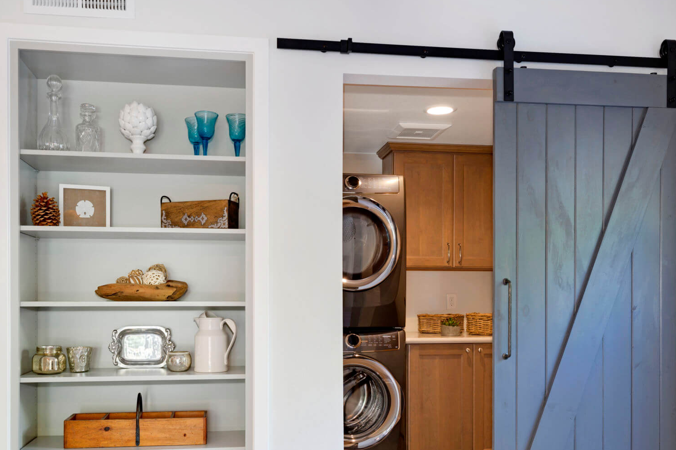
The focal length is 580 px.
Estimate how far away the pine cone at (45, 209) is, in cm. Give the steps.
Endpoints: (45, 192), (45, 226)
Real size ≈ 13.6 cm
Apparent size = 226 − 192 = 34 px
Distance from the camera = focal length × real size / apparent size = 580 × 13.6 / 34 = 232.0 cm
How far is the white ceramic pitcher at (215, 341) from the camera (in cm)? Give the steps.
Endpoints: (209, 311), (209, 372)
Real size ≈ 25.5 cm
Apparent size = 372 − 311 = 61 px
Distance from the camera = focal length × real size / apparent size = 580 × 25.5 / 61 = 242.5 cm
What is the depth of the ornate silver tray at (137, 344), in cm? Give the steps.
Endpoints: (108, 347), (175, 346)
Real size ≈ 29.0 cm
Apparent size = √((175 − 108)² + (347 − 346)²) = 67 px
Distance from the camera = focal length × real size / apparent size = 580 × 29.0 / 67 = 251.0 cm
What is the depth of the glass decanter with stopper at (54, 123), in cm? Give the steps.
Endpoints: (53, 74), (53, 150)
Real size ≈ 30.5 cm
Apparent size = 150 − 74 = 76 px
Distance from the camera = focal length × real size / apparent size = 580 × 30.5 / 76 = 232.8 cm
